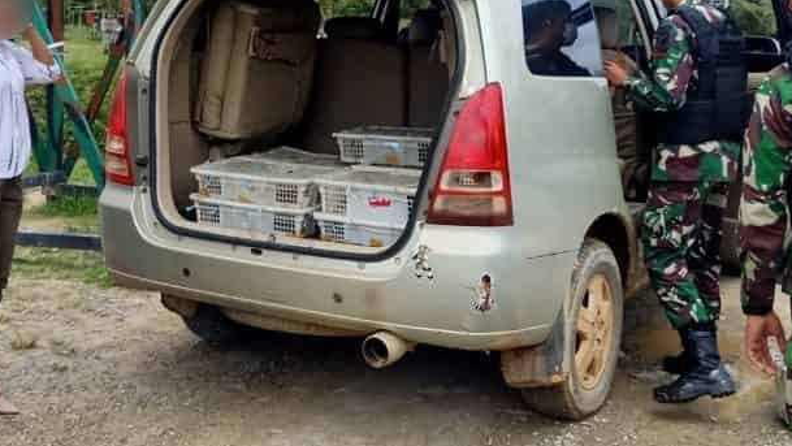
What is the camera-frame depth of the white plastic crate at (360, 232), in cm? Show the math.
Edges: (317, 227), (403, 231)
Real span across the line of sight ≈ 29.8 cm
Span in the image = √((403 − 317)² + (231 − 227)²) = 86 px
Focal length ≈ 1200 px
Distance = focal length × real span ÷ span in the image = 1200 × 29.8 ÷ 86 = 415.8 cm
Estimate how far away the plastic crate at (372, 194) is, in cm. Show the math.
Edges: (317, 182), (416, 190)
Real span across the line of sight ≈ 34.3 cm
Span in the image = √((416 − 317)² + (190 − 182)²) = 99 px
Distance = focal length × real span ÷ span in the image = 1200 × 34.3 ÷ 99 = 415.8 cm
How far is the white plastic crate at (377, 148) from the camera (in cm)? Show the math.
Edges: (335, 145), (430, 150)
Real span across the line of sight ≈ 36.7 cm
Span in the image = √((430 − 335)² + (150 − 145)²) = 95 px
Distance = focal length × real span ÷ span in the image = 1200 × 36.7 ÷ 95 = 463.6 cm
